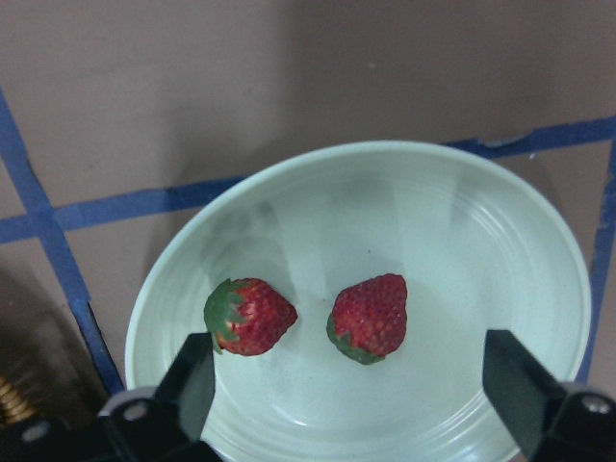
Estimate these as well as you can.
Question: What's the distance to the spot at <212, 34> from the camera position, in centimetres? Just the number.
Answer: 15.2

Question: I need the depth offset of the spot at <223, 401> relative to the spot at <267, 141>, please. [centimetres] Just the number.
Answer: 3.7

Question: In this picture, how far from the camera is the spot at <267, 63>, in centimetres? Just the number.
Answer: 15.7

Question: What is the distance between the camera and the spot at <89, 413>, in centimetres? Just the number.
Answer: 21.5

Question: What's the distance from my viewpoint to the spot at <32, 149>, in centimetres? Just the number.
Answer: 16.1

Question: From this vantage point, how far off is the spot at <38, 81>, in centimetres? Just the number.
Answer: 15.1

